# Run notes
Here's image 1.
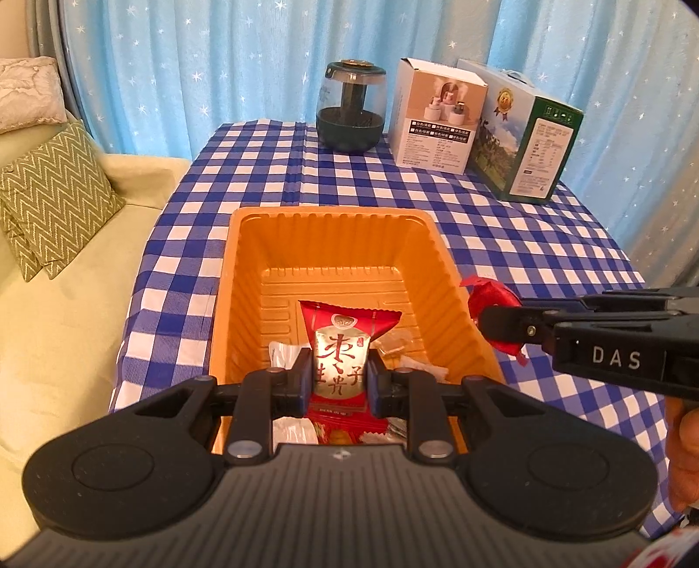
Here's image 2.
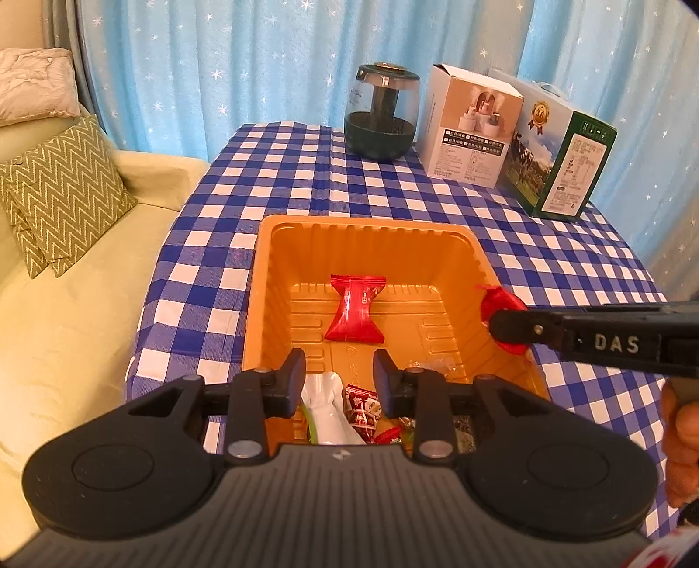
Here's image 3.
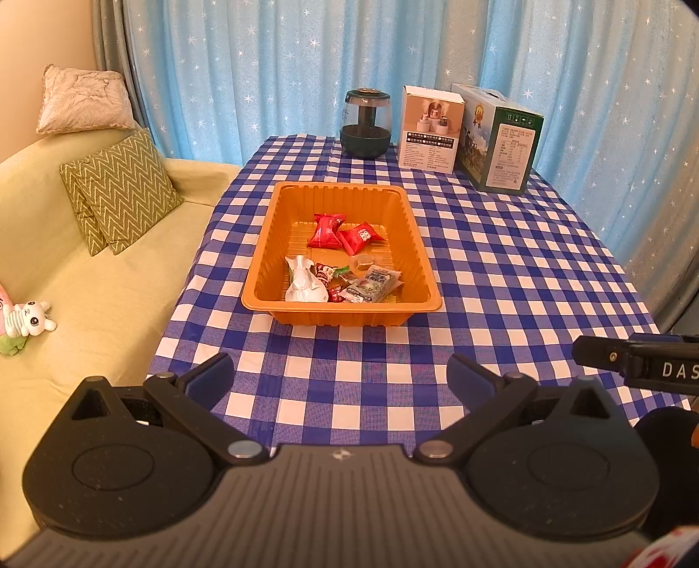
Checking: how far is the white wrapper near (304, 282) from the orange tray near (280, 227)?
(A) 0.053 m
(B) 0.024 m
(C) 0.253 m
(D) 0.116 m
D
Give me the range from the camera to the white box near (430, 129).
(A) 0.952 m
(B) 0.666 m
B
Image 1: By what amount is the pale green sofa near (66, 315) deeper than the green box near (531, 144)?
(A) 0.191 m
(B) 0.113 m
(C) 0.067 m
A
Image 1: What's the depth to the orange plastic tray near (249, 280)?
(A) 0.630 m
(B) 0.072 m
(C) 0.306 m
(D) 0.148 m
C
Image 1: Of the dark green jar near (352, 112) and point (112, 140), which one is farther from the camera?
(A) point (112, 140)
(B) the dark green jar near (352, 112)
A
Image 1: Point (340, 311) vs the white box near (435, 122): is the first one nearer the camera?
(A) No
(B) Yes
B
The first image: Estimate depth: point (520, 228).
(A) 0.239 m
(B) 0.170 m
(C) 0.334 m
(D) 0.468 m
D
